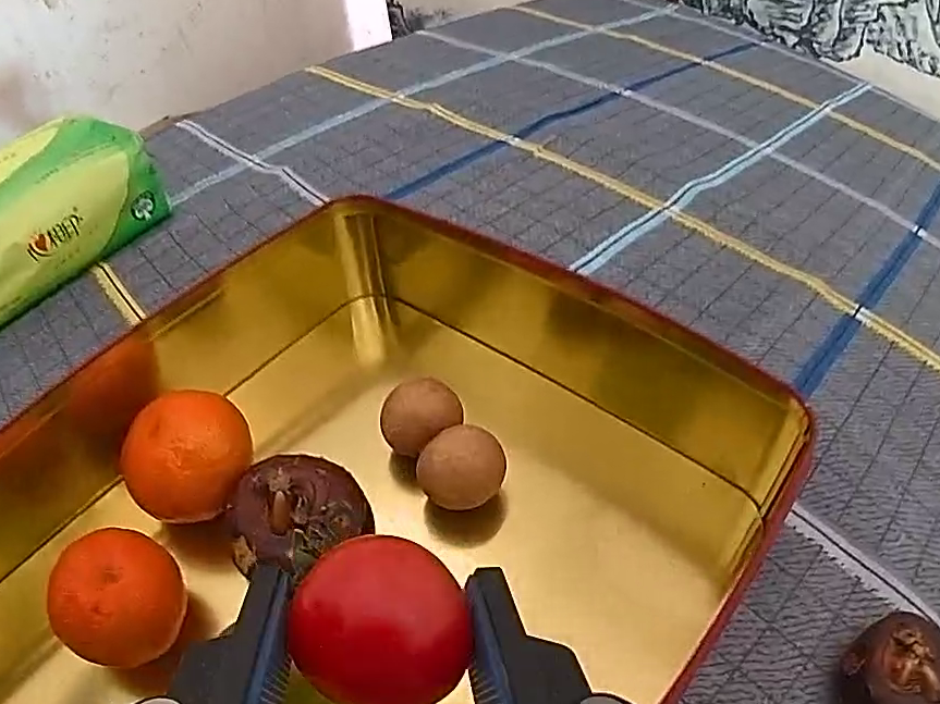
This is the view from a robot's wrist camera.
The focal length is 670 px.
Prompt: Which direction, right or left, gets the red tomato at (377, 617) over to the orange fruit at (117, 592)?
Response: left

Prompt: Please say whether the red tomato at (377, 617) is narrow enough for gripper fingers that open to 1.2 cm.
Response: nope

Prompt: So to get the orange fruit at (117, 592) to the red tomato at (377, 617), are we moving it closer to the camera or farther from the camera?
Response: closer

